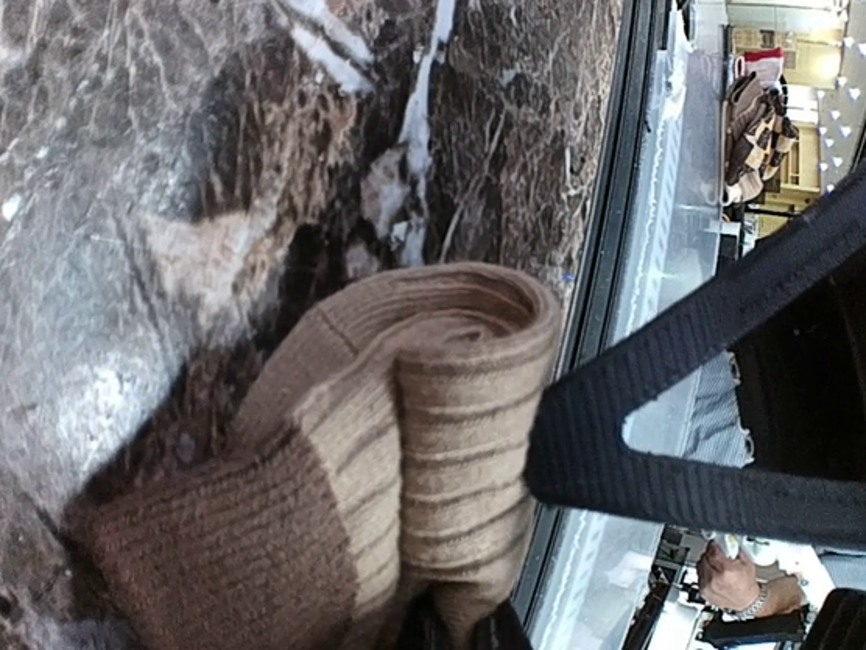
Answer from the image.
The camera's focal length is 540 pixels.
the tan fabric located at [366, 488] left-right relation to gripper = left
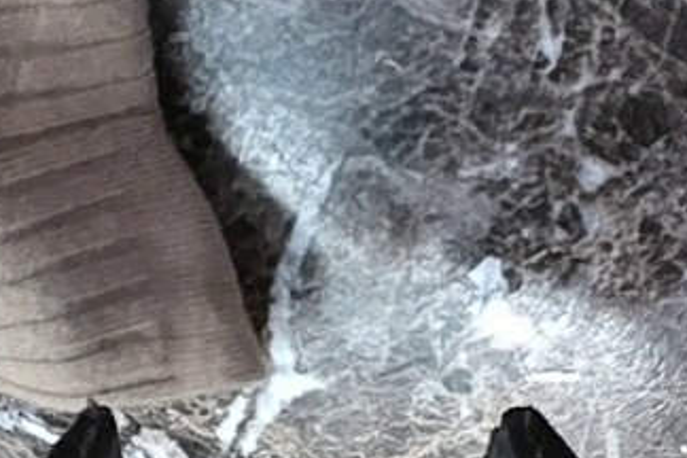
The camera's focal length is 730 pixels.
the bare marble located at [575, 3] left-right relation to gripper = right
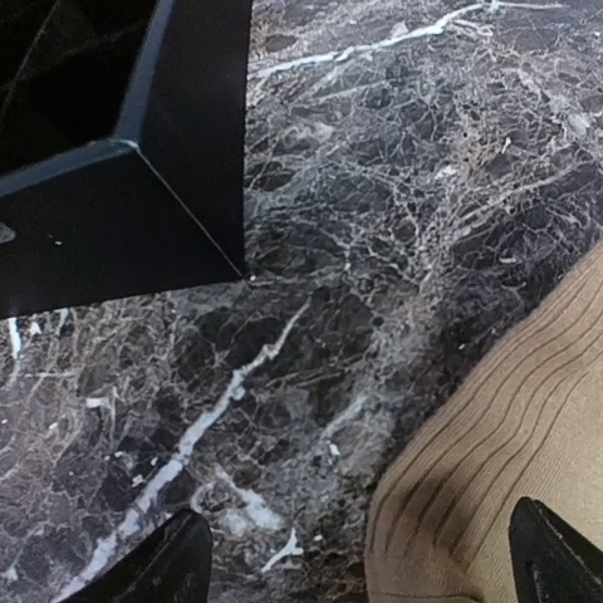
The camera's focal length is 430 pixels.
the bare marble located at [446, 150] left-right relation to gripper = right
